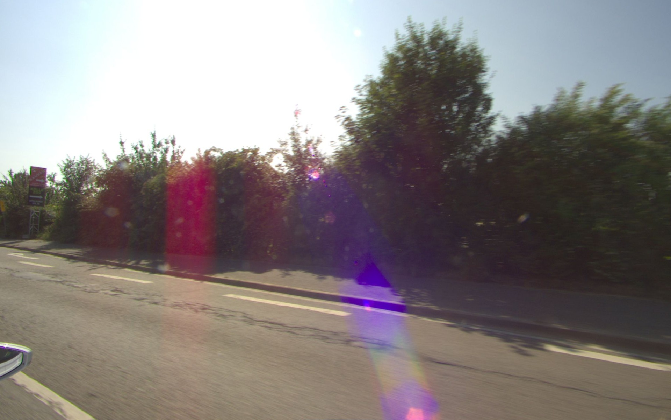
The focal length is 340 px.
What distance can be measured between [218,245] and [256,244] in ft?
6.53

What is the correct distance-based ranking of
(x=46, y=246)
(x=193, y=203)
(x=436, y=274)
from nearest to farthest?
(x=436, y=274), (x=193, y=203), (x=46, y=246)

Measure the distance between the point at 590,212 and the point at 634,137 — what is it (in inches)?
64.2

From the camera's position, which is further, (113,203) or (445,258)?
(113,203)

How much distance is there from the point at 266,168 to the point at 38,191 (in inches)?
963

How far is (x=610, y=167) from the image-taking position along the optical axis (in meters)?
6.61

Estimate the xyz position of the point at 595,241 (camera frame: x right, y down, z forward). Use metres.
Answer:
(5.77, 0.54, 7.63)

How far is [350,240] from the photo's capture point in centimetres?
1044

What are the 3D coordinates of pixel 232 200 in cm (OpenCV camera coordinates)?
(-423, -62, 1406)

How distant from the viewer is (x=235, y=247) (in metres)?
13.5

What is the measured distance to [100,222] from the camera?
67.3ft

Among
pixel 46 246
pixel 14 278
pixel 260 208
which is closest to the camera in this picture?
pixel 14 278

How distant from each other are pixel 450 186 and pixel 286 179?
6852mm

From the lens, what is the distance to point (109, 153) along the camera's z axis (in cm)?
1966

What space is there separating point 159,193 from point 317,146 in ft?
26.8

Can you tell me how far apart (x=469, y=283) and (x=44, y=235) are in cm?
3029

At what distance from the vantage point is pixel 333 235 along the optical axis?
35.4 feet

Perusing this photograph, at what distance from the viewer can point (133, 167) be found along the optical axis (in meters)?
17.5

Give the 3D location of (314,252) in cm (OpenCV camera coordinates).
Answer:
(-74, 115, 1148)

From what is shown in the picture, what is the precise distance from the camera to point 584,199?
6.87 metres

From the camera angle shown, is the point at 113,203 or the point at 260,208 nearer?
the point at 260,208

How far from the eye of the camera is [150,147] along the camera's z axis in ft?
60.2

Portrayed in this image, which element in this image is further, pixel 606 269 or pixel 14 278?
pixel 14 278
